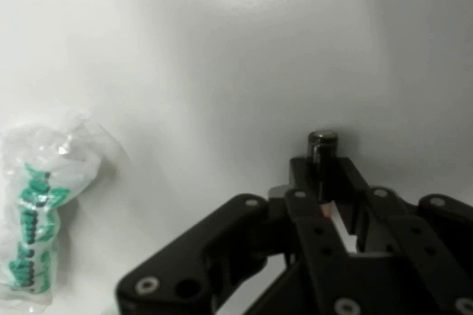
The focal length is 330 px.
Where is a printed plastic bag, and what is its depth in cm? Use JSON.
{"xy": [50, 157], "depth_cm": 13.6}
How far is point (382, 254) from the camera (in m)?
0.10
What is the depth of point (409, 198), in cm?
17.9
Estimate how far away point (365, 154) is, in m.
0.17
